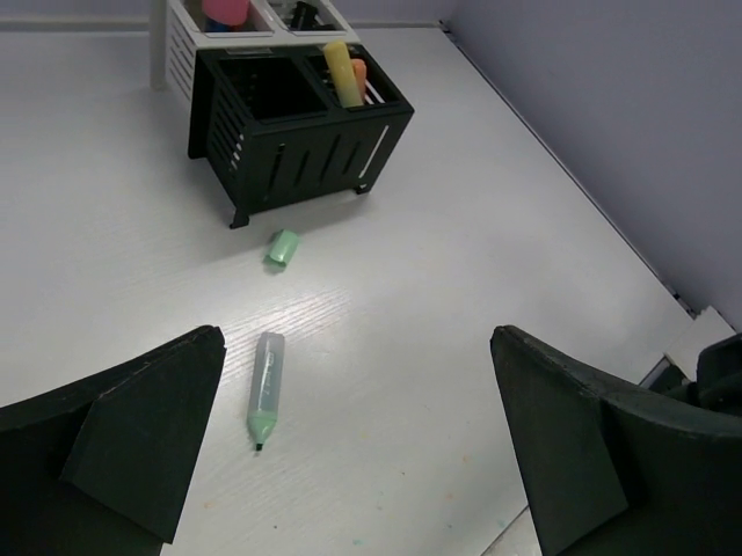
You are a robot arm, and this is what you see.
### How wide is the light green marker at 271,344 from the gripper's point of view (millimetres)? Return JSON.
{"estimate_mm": 24}

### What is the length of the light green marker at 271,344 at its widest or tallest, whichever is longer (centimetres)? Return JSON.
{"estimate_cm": 10.5}

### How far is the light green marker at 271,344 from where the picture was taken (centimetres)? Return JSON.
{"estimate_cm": 41.7}

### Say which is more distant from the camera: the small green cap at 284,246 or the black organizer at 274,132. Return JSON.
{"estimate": "small green cap"}

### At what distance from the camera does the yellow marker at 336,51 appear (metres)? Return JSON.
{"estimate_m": 0.445}

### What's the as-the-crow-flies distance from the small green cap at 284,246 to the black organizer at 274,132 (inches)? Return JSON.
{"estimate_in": 4.8}

